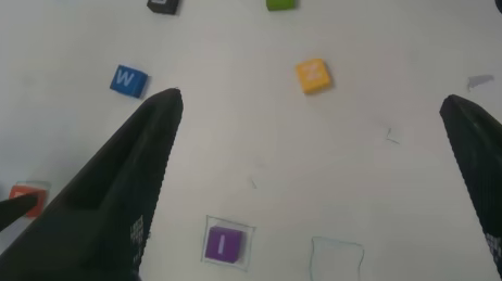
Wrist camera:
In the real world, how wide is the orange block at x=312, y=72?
Approximately 2.9 centimeters
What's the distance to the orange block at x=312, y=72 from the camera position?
Approximately 36.3 centimeters
